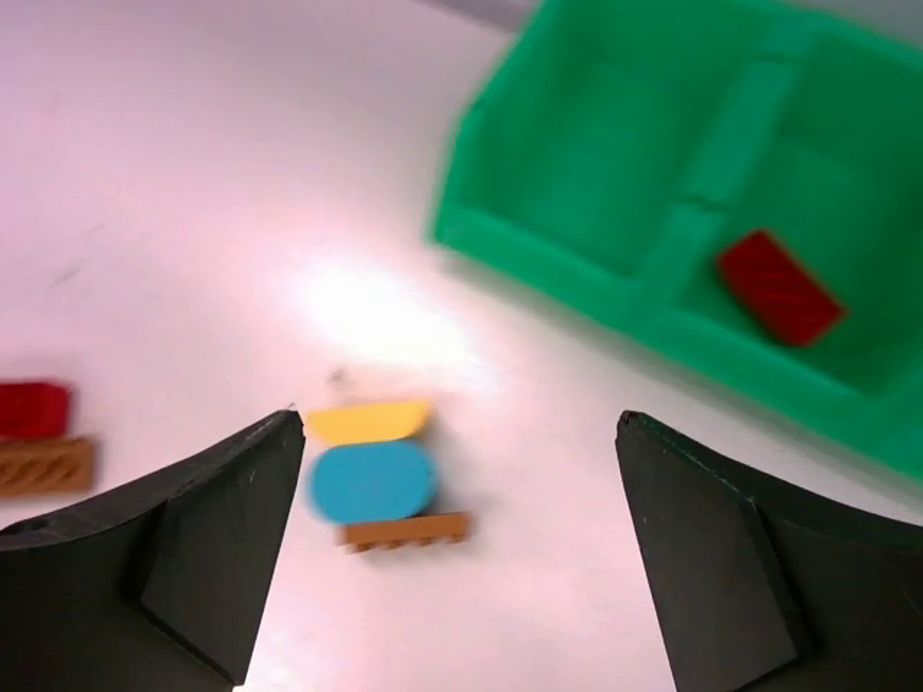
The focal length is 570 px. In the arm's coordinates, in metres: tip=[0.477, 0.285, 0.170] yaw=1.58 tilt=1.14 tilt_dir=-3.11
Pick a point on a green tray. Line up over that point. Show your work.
Green tray: pixel (642, 133)
Spot straight below the gripper: (476, 467)
Error right in the picture ≈ 0.104 m
Error up in the picture ≈ 0.201 m
Picture right, in the arm's axes = (cos(yaw), sin(yaw)) = (cos(1.58), sin(1.58)) = (-0.009, 1.000)
Picture up, in the arm's axes = (-sin(yaw), cos(yaw)) = (-1.000, -0.009)
Move = error right * picture right + error up * picture up = 0.104 * (-0.009, 1.000) + 0.201 * (-1.000, -0.009) = (-0.202, 0.102) m
Goal = tip + move = (0.477, 0.285) + (-0.202, 0.102) = (0.275, 0.387) m
Length of the move = sqrt((-0.202)^2 + 0.102^2) = 0.226 m
Already lined up (within 0.02 m)? 0.226 >= 0.02, so no
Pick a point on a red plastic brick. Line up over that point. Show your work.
Red plastic brick: pixel (786, 302)
Spot straight below the gripper: (476, 467)
Error right in the picture ≈ 0.163 m
Error up in the picture ≈ 0.082 m
Picture right, in the arm's axes = (cos(yaw), sin(yaw)) = (cos(1.58), sin(1.58)) = (-0.009, 1.000)
Picture up, in the arm's axes = (-sin(yaw), cos(yaw)) = (-1.000, -0.009)
Move = error right * picture right + error up * picture up = 0.163 * (-0.009, 1.000) + 0.082 * (-1.000, -0.009) = (-0.083, 0.162) m
Goal = tip + move = (0.477, 0.285) + (-0.083, 0.162) = (0.394, 0.447) m
Length of the move = sqrt((-0.083)^2 + 0.162^2) = 0.182 m
Already lined up (within 0.02 m)? 0.182 >= 0.02, so no
